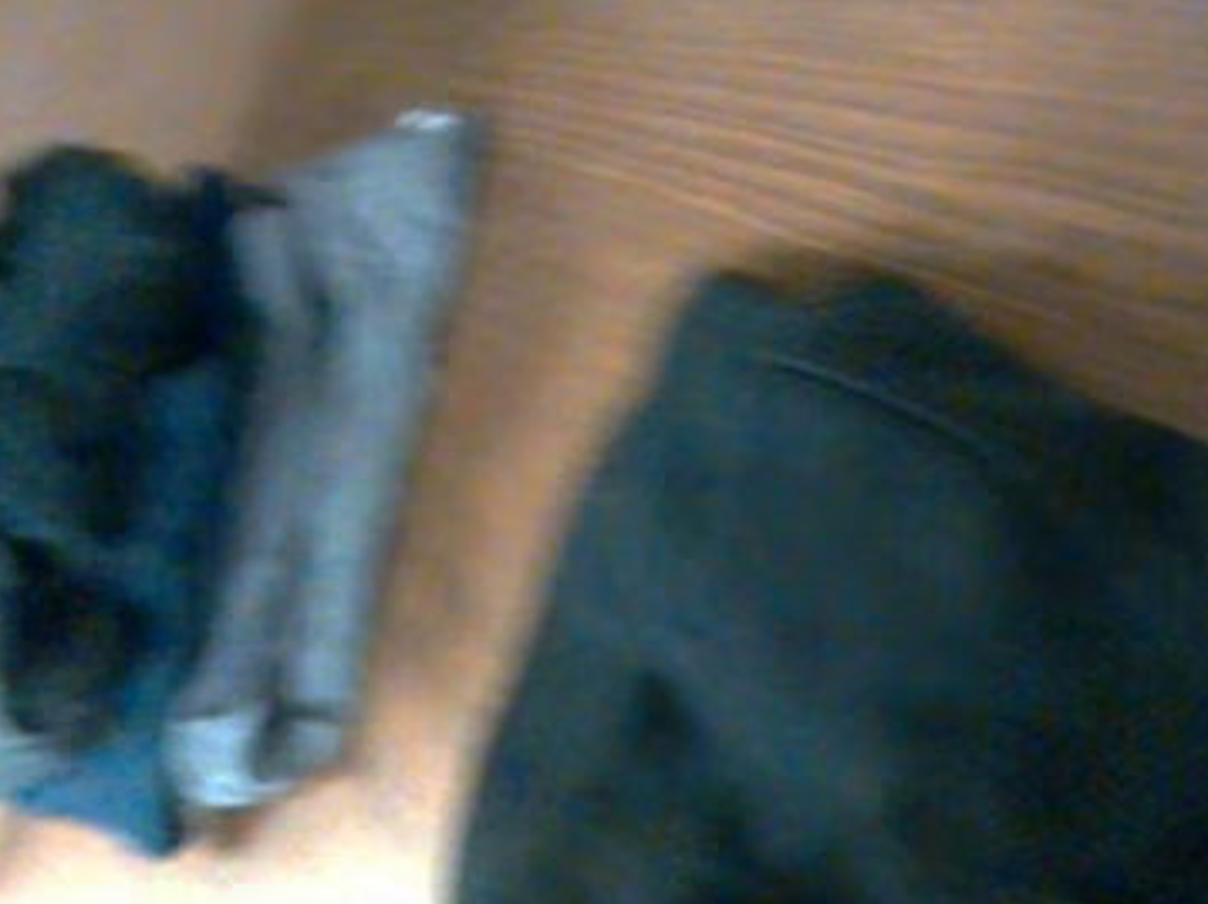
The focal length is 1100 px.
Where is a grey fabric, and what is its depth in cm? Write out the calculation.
Pixel: (349, 254)
Endpoints: (250, 799), (366, 141)
Apparent size = √((366 - 250)² + (799 - 141)²) = 668 px
Physical size ≈ 25.3 cm
Distance = focal length · physical size / apparent size = 1100 · 25.3 / 668 = 41.7 cm
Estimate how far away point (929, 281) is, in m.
0.236
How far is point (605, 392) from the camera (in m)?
0.317
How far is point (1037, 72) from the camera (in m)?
0.226
